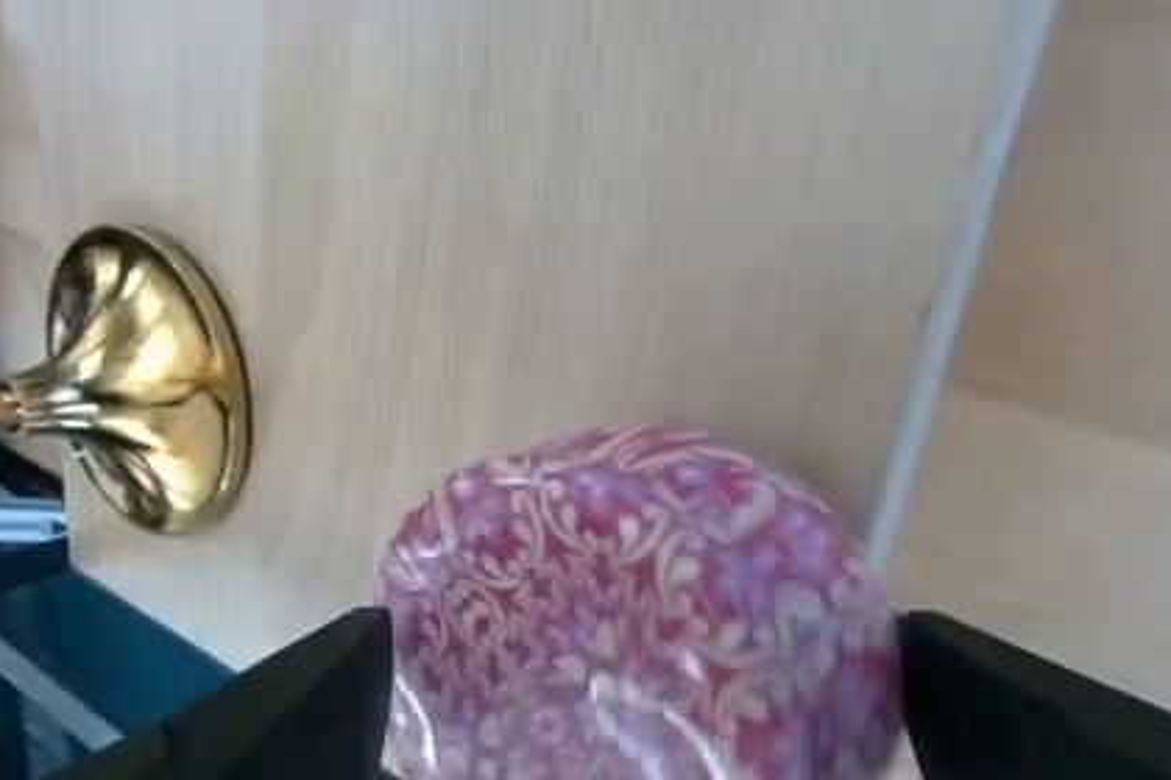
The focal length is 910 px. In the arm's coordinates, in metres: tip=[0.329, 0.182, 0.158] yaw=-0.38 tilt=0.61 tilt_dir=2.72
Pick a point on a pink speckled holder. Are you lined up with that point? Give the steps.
Pink speckled holder: pixel (645, 728)
Going straight down, the gripper lands at: (658, 650)
Error right in the image ≈ 0.007 m
Error up in the image ≈ -0.001 m
Image right, in the arm's axes = (cos(yaw), sin(yaw)) = (cos(-0.38), sin(-0.38)) = (0.929, -0.371)
Image up, in the arm's axes = (-sin(yaw), cos(yaw)) = (0.371, 0.929)
Move = error right × image right + error up × image up = 0.007 × (0.929, -0.371) + (-0.001) × (0.371, 0.929) = (0.006, -0.004) m
Goal = tip + move = (0.329, 0.182) + (0.006, -0.004) = (0.335, 0.178) m
Length of the move = √(0.006² + (-0.004)²) = 0.007 m
Lined up (within 0.02 m)? 0.007 < 0.02, so yes
